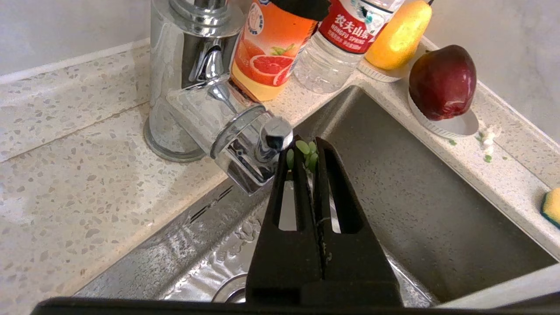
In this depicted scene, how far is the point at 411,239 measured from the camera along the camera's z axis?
46.8 centimetres

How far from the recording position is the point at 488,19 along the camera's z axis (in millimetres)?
363

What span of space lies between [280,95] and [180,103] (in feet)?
0.50

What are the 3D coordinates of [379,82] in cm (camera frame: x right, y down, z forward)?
(13.6, -9.9, 38.4)

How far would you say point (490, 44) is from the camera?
374 mm

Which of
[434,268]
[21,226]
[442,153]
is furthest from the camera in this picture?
[434,268]

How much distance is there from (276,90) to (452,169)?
10.09 inches

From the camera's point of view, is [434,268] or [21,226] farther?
[434,268]

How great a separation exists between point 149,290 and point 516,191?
18.09 inches

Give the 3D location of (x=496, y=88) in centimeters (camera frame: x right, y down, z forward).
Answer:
(30.7, -9.4, 39.5)

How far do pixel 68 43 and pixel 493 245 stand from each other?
508mm

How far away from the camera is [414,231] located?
0.46 m

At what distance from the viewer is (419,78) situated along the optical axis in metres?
0.35

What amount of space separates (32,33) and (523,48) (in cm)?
49.6

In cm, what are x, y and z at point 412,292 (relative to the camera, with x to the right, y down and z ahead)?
(23.5, 24.1, 49.3)

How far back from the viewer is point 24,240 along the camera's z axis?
0.16 metres

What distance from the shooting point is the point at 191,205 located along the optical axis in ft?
0.70

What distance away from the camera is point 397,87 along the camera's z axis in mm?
386

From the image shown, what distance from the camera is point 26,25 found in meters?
0.16

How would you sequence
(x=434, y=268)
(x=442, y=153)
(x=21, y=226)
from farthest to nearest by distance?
(x=434, y=268), (x=442, y=153), (x=21, y=226)

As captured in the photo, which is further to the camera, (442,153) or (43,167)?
(442,153)

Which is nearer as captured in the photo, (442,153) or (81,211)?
(81,211)

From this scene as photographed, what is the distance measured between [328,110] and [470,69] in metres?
0.17
